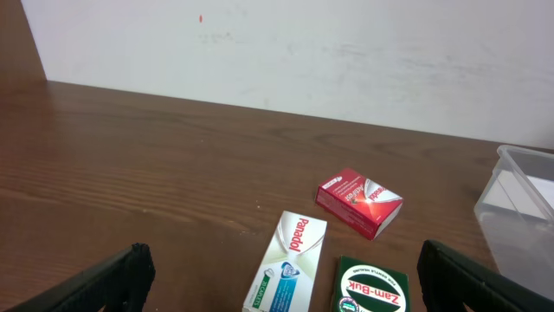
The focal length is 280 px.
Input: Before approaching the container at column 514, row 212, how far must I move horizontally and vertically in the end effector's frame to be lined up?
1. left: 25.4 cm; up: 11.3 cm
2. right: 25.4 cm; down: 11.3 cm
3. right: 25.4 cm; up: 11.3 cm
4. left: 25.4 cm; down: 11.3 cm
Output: 2
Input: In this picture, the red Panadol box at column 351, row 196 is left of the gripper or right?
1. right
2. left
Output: 1
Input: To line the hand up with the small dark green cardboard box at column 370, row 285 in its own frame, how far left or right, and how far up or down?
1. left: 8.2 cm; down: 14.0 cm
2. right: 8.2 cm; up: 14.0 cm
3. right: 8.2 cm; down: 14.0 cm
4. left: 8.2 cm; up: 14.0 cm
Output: 3
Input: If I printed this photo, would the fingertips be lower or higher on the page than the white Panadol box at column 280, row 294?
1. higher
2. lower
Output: 1
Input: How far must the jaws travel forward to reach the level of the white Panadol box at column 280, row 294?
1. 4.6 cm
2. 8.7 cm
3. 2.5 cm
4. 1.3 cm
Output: 2
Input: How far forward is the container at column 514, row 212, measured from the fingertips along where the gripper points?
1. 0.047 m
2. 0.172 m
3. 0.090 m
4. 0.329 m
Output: 2
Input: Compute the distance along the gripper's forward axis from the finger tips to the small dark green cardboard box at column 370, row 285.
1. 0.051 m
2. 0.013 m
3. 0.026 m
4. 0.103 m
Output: 4
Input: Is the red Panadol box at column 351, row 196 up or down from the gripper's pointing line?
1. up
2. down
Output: 2
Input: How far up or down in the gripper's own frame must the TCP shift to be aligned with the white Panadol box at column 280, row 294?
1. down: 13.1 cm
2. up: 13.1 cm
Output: 1
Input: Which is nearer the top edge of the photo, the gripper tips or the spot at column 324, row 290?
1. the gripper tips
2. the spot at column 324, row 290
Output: 1
